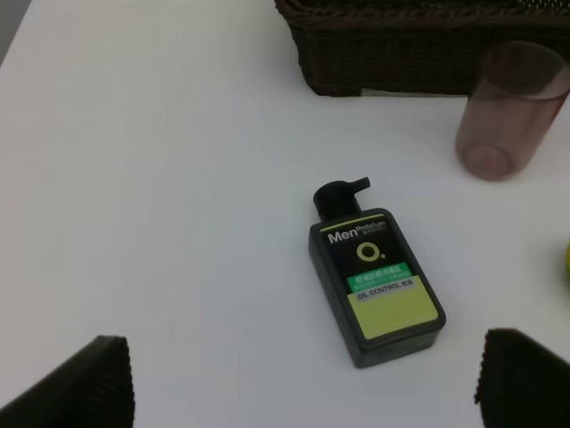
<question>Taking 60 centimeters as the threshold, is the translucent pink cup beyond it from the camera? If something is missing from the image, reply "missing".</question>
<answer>No</answer>
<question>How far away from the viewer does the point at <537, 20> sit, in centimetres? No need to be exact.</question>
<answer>Depth: 44 centimeters.</answer>
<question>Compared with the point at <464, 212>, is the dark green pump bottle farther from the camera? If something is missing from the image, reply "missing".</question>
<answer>No</answer>
